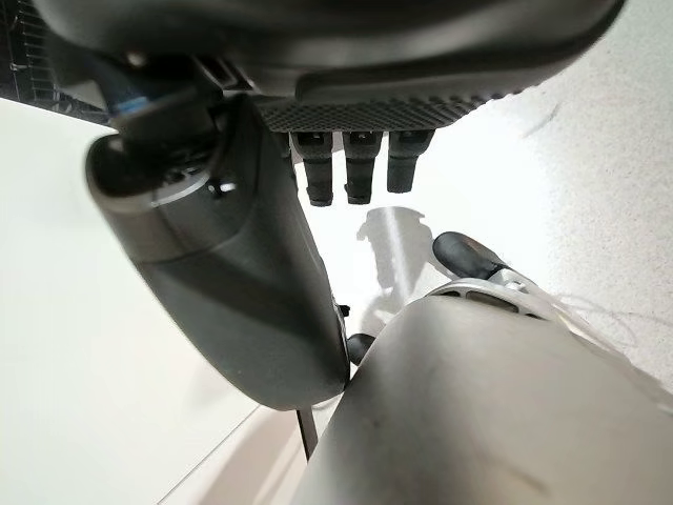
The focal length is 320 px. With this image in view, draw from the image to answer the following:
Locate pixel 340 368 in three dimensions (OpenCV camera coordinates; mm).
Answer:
(2, 31, 94)

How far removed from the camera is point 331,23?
44 mm

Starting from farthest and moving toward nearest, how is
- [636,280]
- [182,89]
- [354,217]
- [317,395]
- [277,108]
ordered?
[354,217] > [636,280] > [317,395] > [277,108] > [182,89]

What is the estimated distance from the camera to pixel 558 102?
578 millimetres

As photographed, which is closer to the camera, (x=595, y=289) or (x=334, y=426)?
(x=334, y=426)

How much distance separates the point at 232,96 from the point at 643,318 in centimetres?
74.8

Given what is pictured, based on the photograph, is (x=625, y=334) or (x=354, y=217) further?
(x=354, y=217)

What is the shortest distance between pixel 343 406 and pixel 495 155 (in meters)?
0.66

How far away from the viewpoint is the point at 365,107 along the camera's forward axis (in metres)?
0.07

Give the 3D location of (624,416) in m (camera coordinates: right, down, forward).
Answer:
(0.072, 0.038, 0.079)

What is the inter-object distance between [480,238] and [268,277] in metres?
0.66

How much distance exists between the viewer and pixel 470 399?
0.08 meters

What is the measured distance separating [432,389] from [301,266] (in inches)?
1.88

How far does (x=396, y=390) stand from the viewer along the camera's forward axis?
3.30 inches

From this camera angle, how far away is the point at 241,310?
0.07 metres

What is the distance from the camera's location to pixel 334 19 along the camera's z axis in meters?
0.04

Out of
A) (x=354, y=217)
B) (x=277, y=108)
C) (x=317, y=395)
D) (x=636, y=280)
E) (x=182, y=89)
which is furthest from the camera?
(x=354, y=217)

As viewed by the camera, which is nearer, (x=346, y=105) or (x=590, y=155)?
(x=346, y=105)

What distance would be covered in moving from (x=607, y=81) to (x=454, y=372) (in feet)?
2.38

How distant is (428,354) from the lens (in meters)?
0.10

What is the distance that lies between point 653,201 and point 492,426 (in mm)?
698

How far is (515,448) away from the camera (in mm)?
65

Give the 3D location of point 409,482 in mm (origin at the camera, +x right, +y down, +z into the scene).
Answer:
(15, 43, 63)
